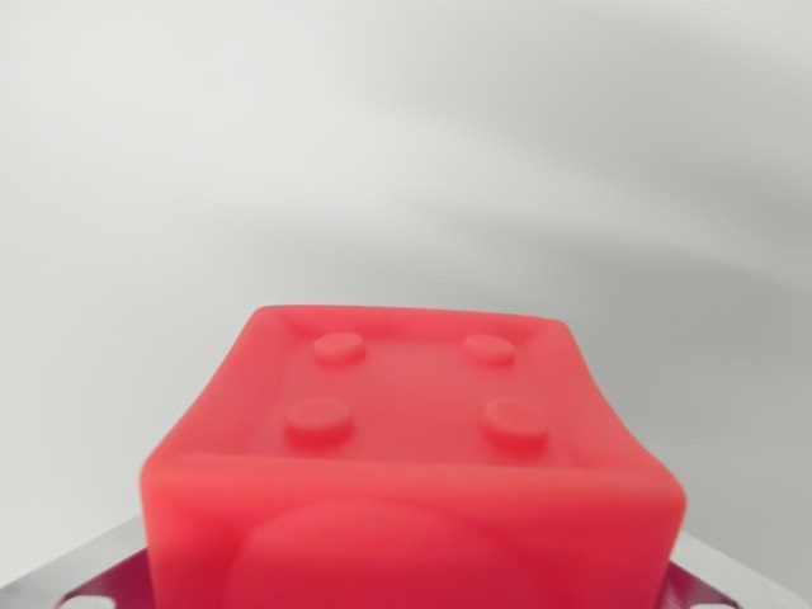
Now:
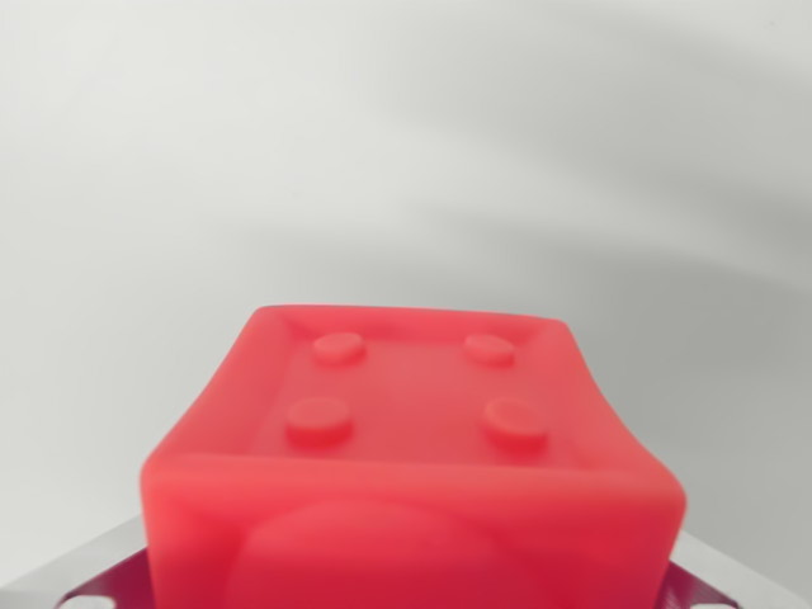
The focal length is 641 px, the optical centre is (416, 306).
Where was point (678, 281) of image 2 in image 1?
[772, 361]
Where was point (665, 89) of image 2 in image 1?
[768, 182]
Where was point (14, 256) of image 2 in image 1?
[129, 332]
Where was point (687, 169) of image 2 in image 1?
[785, 256]
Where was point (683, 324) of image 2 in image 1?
[774, 401]
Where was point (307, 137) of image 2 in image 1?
[419, 224]
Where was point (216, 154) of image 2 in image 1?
[330, 238]
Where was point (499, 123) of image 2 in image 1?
[605, 212]
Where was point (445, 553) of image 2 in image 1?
moved
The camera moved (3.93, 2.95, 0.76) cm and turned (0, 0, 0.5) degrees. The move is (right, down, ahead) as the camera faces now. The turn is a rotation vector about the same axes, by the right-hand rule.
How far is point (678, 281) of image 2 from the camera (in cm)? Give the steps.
In image 1: (772, 361)
Lens distortion: small
Without the rotation = (772, 361) rotated by (0, 0, -0.5) degrees = (772, 358)
Shift in x = 772 − 678 = 94 px
Pixels from centre = 772 − 416 = 356 px
Depth = (focal length × move right − pixels from centre × move ahead) ÷ shift = (641 × 3.93 − 356 × 0.76) ÷ 94 = (2519.13 − 270.56) ÷ 94 = 2248.57 ÷ 94 = 23.9 cm
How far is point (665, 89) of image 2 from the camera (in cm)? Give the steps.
In image 1: (768, 182)
Lens distortion: small
Without the rotation = (768, 182) rotated by (0, 0, -0.5) degrees = (767, 179)
Shift in x = 767 − 665 = 102 px
Pixels from centre = 767 − 416 = 351 px
Depth = (focal length × move right − pixels from centre × move ahead) ÷ shift = (641 × 3.93 − 351 × 0.76) ÷ 102 = (2519.13 − 266.76) ÷ 102 = 2252.37 ÷ 102 = 22.1 cm
